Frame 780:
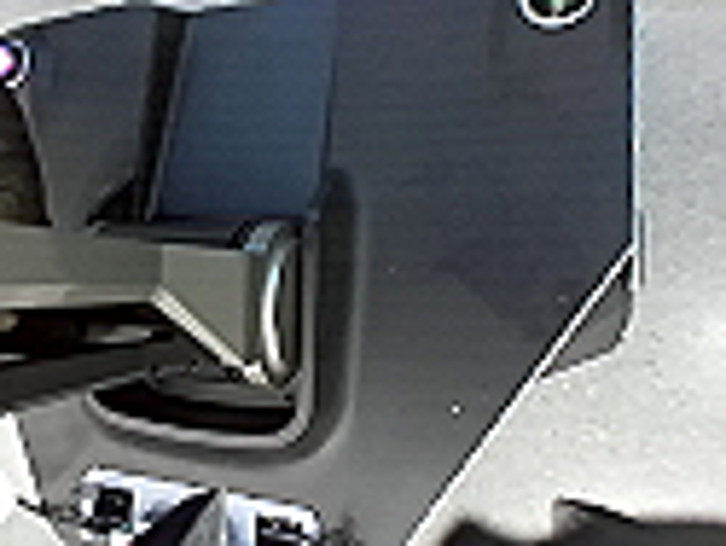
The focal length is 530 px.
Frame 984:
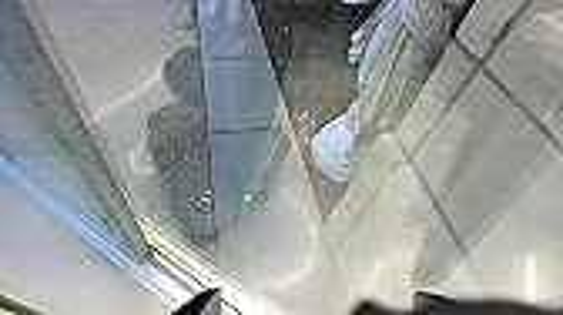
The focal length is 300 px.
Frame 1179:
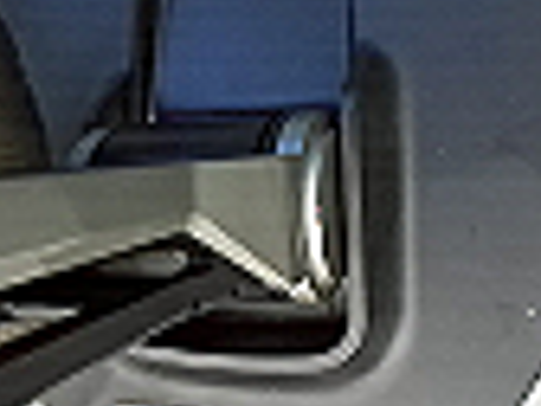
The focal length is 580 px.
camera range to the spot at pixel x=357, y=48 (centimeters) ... 39.3
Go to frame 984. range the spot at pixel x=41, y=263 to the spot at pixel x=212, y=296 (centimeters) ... 139.9
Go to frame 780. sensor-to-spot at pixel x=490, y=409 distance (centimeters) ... 39.2
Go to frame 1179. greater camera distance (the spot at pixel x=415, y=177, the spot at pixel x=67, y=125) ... spot at pixel x=67, y=125
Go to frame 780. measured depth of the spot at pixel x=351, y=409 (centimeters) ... 40.0
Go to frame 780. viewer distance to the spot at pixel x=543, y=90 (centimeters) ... 40.2
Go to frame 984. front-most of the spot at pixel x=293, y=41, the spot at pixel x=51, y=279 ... spot at pixel x=293, y=41
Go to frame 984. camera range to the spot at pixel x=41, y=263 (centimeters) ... 114.9
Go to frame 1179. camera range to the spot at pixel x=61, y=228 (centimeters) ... 19.9
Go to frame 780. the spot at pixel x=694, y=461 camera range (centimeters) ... 64.9
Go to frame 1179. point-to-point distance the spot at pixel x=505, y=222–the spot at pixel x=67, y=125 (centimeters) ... 36.0
